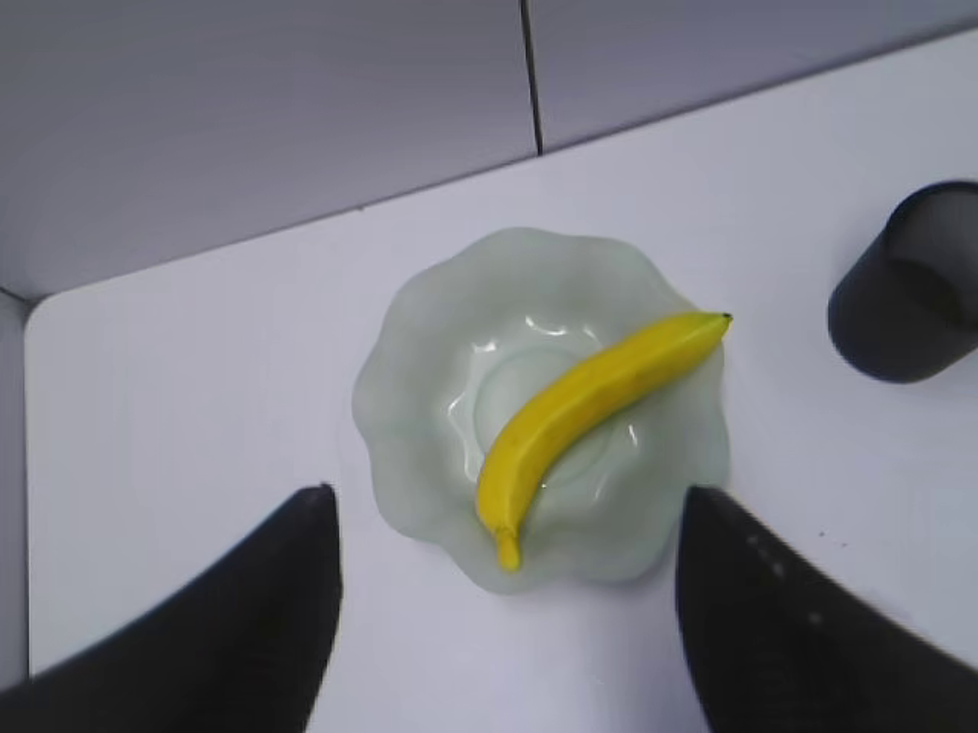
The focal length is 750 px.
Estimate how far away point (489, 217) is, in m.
0.549
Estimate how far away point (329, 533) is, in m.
0.112
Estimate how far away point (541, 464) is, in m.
0.455
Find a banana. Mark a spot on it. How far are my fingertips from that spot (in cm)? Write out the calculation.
Where the fingertips would meet: pixel (505, 559), depth ~ 12.0 cm
Banana: pixel (670, 347), depth ~ 43.3 cm
Forward = object depth - fingertip depth = 43.3 - 12.0 = 31.3 cm
Right of the fingertips ~ 10.2 cm
Down from the fingertips ~ -3.0 cm
Distance = sqrt(forward**2 + right**2 + down**2) = sqrt(31.3**2 + 10.2**2 + (-3.0)**2) = 33.1 cm
